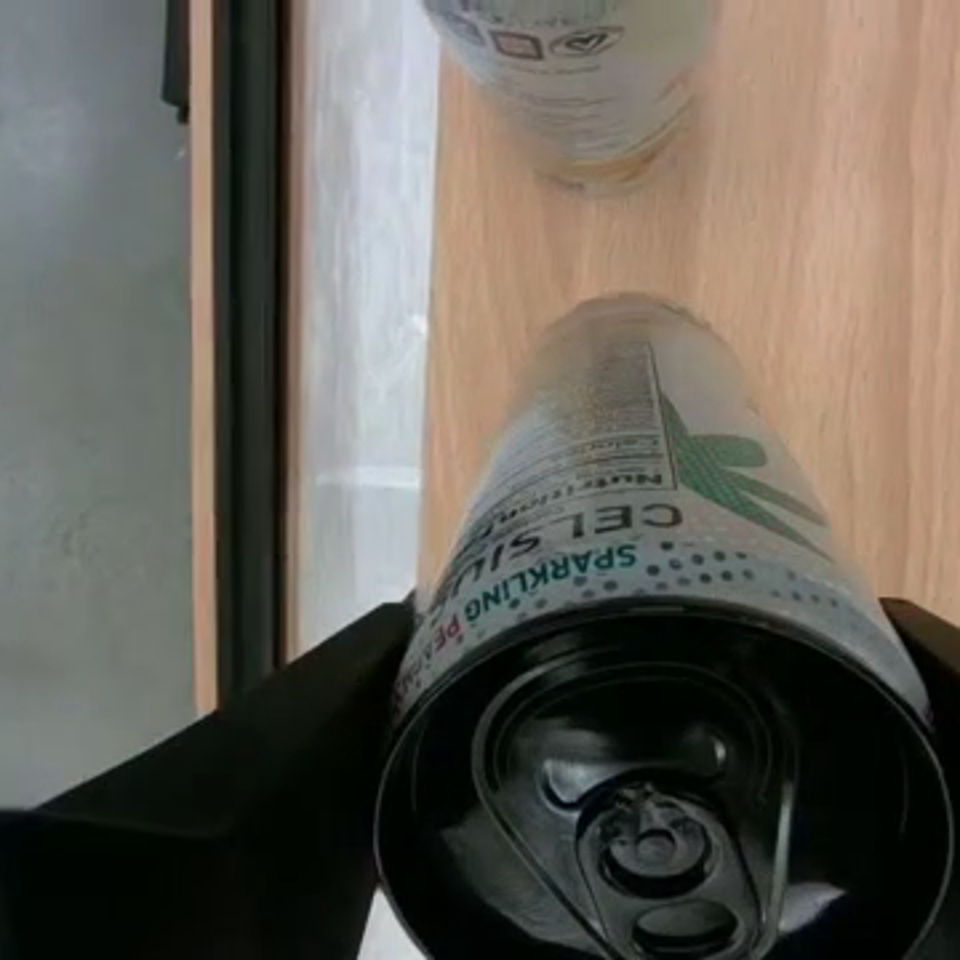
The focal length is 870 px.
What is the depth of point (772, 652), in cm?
8.1
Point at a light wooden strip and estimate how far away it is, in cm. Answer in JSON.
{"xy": [873, 217], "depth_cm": 24.4}
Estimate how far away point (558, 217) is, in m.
0.253
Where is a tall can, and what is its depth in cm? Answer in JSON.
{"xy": [668, 796], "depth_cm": 8.2}
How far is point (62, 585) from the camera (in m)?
1.216
